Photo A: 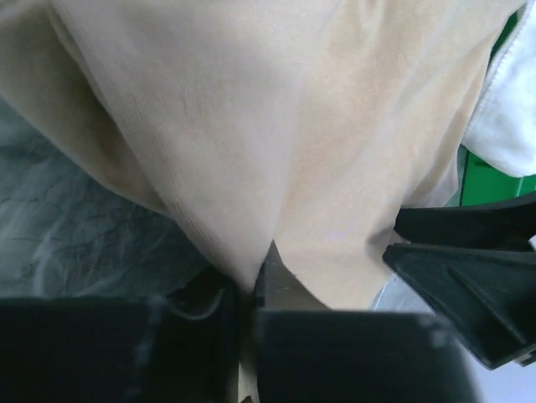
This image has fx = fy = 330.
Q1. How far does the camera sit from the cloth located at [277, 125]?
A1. around 131 mm

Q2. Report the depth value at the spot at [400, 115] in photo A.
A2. around 198 mm

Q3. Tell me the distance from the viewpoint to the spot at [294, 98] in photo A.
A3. around 134 mm

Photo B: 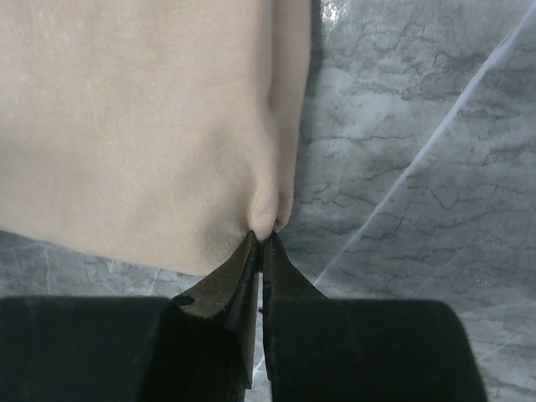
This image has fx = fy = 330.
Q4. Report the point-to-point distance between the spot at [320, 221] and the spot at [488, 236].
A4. around 62 mm

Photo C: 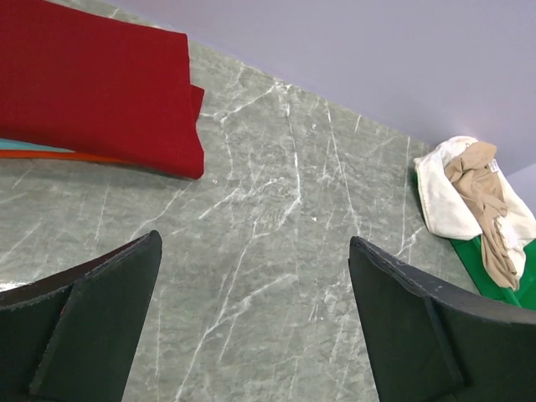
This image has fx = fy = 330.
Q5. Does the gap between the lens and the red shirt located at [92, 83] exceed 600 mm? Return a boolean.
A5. false

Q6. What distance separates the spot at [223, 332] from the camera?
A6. around 409 mm

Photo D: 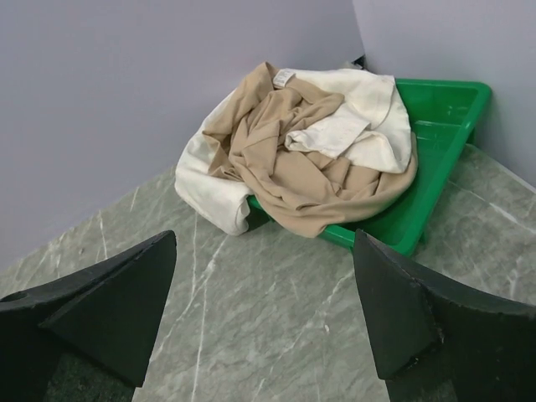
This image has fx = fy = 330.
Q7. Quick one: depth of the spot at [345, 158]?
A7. around 415 mm

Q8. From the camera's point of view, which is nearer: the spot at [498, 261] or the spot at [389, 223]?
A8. the spot at [498, 261]

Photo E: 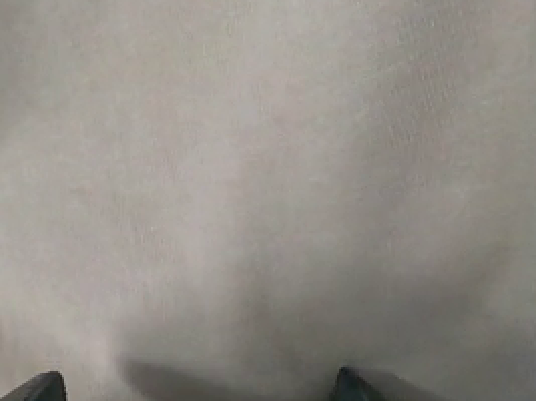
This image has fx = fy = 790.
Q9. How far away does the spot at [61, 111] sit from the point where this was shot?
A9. around 167 mm

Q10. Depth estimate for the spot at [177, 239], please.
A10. around 158 mm

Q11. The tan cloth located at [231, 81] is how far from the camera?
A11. around 151 mm

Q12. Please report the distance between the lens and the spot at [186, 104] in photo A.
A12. around 101 mm

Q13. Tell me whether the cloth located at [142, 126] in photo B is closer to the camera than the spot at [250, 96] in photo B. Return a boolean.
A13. false

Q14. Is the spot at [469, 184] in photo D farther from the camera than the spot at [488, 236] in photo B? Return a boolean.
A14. true

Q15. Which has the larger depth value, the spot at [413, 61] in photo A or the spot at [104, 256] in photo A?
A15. the spot at [413, 61] in photo A

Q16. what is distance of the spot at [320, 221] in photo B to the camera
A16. around 140 mm

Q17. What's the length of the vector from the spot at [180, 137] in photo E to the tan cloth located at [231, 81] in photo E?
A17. around 16 mm

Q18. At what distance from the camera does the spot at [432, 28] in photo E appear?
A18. around 135 mm

